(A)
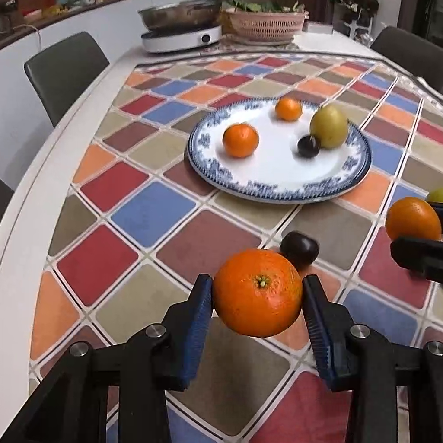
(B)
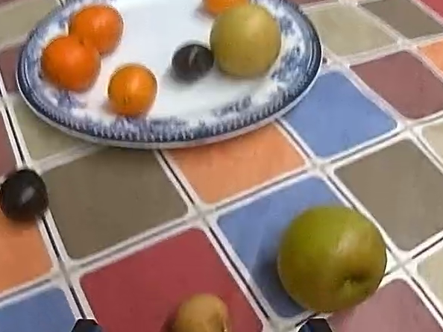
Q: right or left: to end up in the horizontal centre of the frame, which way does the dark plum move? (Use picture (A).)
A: left
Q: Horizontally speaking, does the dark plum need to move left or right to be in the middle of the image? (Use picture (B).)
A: right
